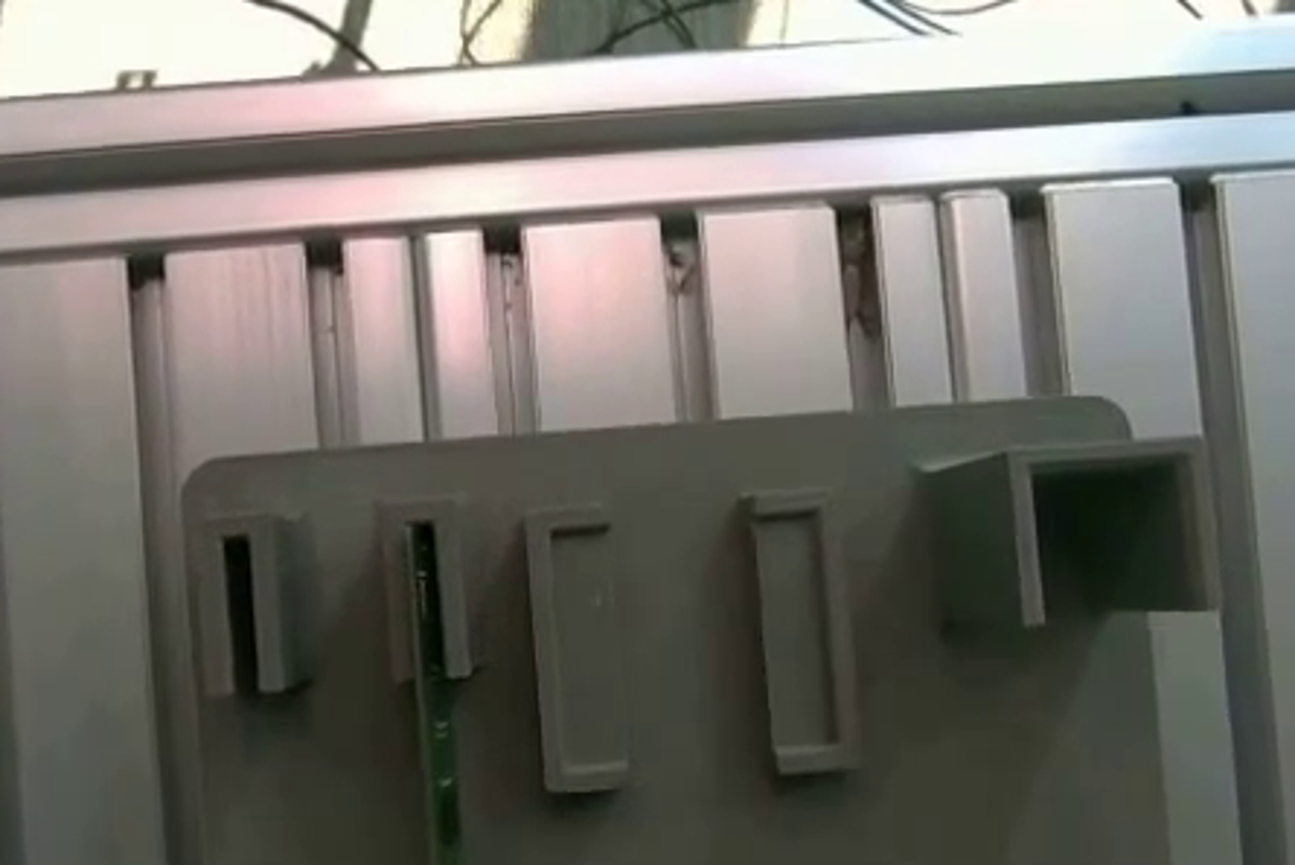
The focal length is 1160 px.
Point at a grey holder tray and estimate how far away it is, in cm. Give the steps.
Position in the image: (807, 697)
Edge pixels: (210, 853), (1156, 783)
Size in pixels = √((1156 - 210)² + (853 - 783)²) = 949 px
Actual size ≈ 20.5 cm
Distance from the camera = focal length × actual size / size in pixels = 1160 × 20.5 / 949 = 25.1 cm
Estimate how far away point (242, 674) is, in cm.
22.5
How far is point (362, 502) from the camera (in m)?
0.247
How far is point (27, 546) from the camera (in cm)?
25.4
